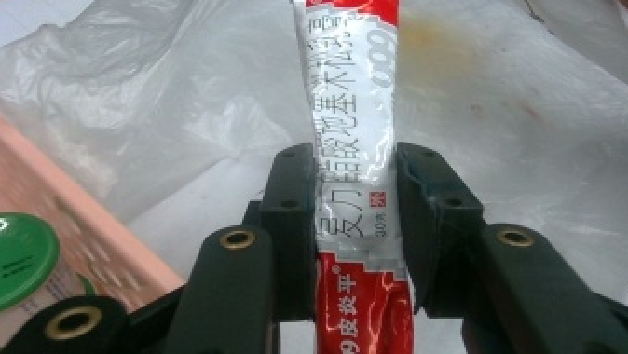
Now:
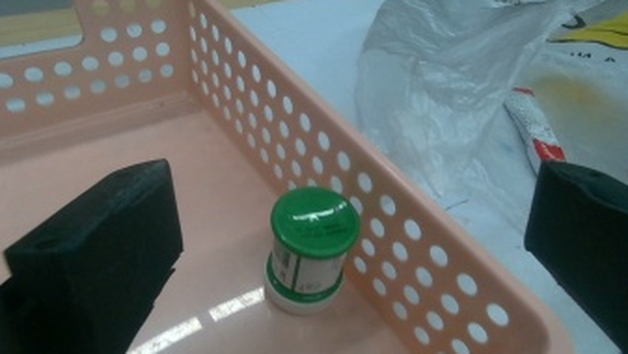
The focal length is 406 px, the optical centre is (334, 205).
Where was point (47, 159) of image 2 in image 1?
out of view
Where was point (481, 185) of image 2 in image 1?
hidden
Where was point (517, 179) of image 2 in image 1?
hidden
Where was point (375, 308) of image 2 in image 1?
hidden
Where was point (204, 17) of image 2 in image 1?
out of view
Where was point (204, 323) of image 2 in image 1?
out of view
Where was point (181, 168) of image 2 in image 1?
out of view
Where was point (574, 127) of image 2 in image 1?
[415, 71]
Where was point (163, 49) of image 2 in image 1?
out of view
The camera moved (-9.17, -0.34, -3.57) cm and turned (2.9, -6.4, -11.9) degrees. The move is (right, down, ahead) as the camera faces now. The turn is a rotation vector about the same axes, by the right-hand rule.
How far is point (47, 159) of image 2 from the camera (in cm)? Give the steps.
Same point in image 1: out of view, so can't triangulate
Depth by eye ≈ 24.0 cm
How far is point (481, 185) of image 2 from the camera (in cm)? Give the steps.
Same point in image 1: hidden, so can't triangulate
Depth by eye ≈ 28.8 cm
